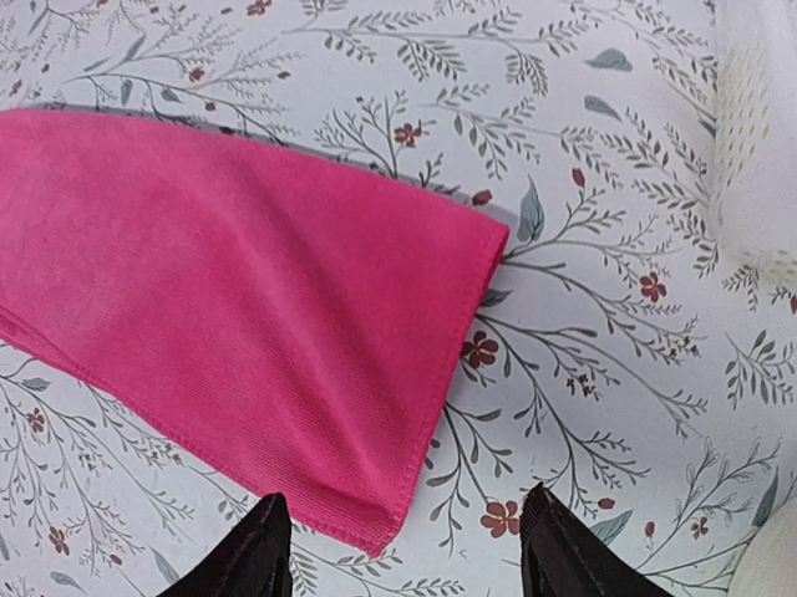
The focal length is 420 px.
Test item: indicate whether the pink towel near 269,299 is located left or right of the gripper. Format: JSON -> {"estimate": "left"}
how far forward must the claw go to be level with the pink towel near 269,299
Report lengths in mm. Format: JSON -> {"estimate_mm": 98}
